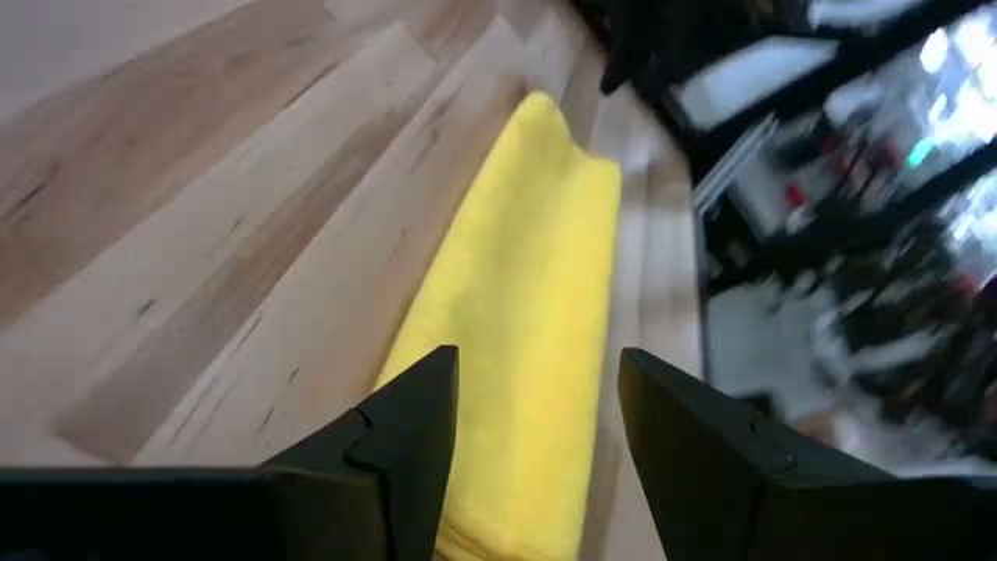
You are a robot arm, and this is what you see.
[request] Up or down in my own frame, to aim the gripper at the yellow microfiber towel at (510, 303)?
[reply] Go down.
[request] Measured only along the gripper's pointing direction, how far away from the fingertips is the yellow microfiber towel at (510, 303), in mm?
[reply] Something like 166 mm.
